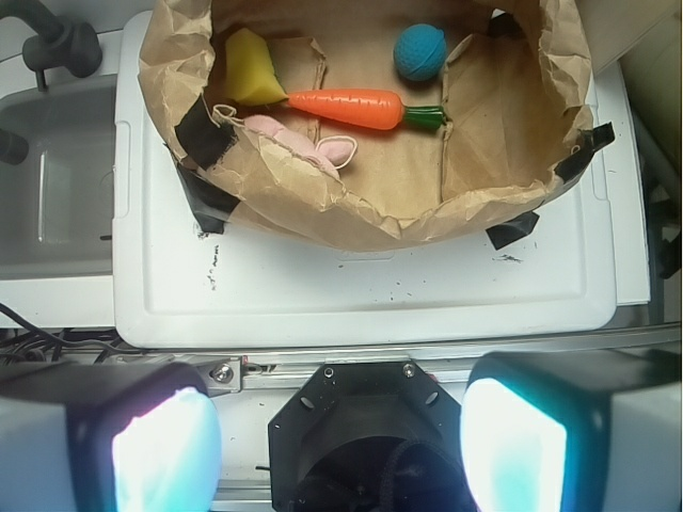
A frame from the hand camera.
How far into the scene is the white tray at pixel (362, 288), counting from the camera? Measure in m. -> around 0.274 m
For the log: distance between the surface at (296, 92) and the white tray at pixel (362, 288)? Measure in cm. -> around 16.0 cm
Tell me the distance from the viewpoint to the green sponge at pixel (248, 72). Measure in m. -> around 0.254 m
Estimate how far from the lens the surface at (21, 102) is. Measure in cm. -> around 31.6 cm
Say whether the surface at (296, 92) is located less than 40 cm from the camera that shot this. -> yes
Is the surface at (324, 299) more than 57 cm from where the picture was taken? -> no
